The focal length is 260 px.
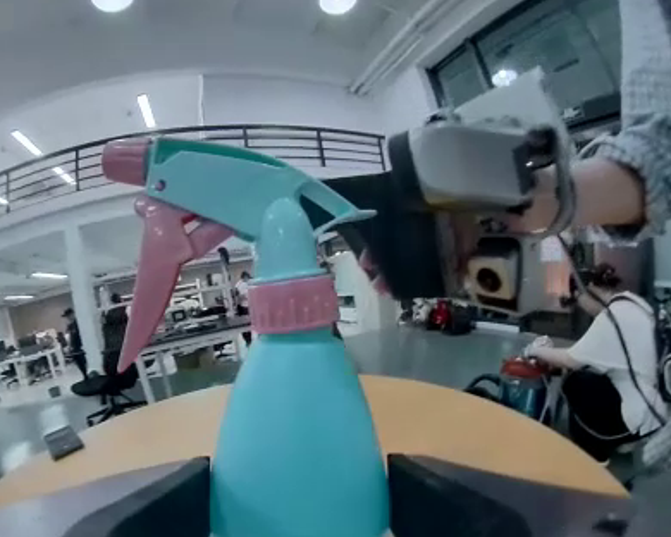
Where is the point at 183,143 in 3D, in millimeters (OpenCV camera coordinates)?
(-69, -63, 111)

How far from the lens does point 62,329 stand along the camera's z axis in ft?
10.742

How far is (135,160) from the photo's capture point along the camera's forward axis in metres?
0.108

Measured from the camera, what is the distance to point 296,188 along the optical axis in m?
0.116

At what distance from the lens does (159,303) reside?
0.343ft

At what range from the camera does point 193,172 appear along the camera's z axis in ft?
0.353

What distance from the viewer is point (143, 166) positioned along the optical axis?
109mm

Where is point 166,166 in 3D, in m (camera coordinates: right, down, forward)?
(-0.076, -0.052, 0.106)

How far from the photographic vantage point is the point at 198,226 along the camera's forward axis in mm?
113

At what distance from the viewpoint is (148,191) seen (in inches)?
4.16

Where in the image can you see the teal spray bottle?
(298, 479)
